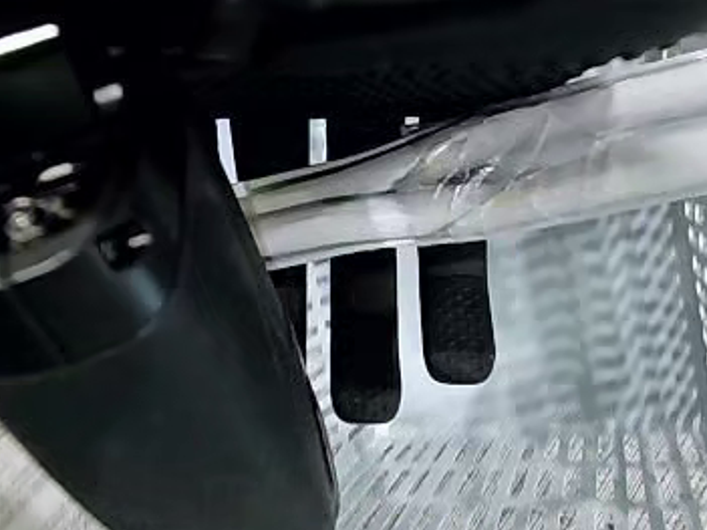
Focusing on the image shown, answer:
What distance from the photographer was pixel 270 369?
70mm

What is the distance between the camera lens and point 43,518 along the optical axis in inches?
23.65

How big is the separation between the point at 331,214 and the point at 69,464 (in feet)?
0.155

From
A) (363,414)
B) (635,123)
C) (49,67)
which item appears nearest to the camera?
(49,67)

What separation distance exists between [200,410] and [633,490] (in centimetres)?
27.0

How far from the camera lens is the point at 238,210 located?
0.067 meters

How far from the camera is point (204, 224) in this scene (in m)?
0.061

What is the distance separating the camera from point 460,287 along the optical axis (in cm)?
13.2

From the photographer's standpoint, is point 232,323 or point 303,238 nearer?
point 232,323

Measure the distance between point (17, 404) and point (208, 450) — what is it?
0.021 m

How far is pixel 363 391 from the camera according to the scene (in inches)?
5.30

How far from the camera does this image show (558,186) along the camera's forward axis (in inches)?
3.13

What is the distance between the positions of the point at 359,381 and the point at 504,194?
0.214 ft

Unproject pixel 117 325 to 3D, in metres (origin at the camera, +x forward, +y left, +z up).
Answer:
(0.056, 0.022, -0.006)

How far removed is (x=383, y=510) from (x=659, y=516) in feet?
0.412

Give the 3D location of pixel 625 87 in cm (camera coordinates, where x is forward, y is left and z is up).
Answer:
(7.7, -3.2, 2.1)

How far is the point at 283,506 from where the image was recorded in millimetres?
80

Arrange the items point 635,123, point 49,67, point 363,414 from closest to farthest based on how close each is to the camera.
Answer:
point 49,67, point 635,123, point 363,414

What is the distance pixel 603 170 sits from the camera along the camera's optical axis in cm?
7.8

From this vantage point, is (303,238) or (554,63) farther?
(303,238)

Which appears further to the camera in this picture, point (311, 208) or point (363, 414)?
point (363, 414)

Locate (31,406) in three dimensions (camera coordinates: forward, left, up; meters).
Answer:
(0.059, 0.032, -0.014)
